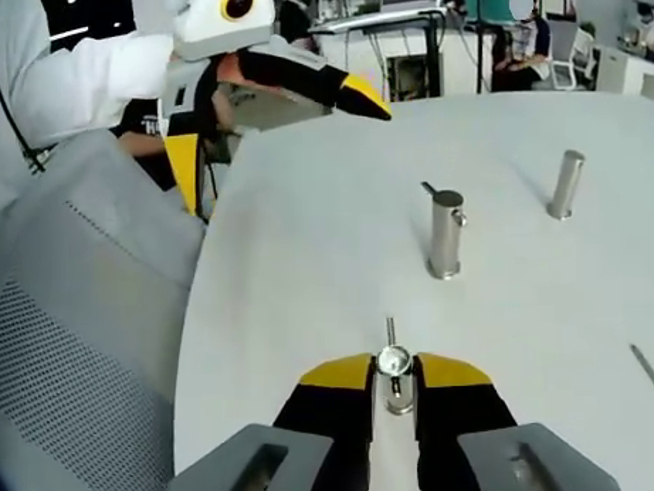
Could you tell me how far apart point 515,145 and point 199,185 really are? 374 mm
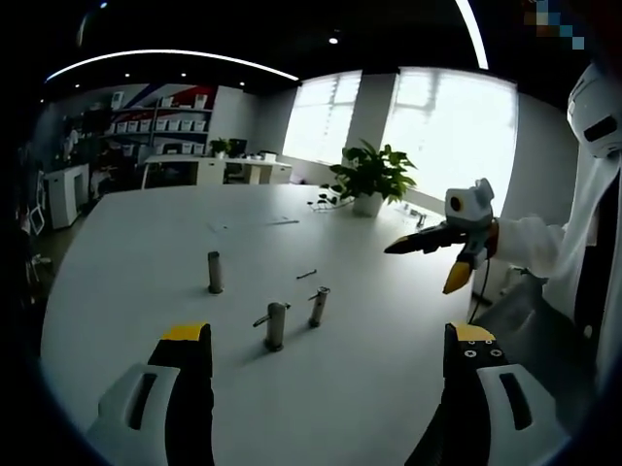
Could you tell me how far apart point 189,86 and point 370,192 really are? 5440 mm
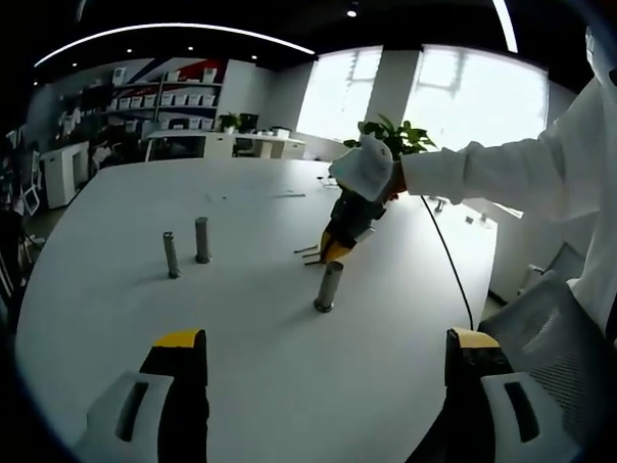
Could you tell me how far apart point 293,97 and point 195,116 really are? 2230 mm
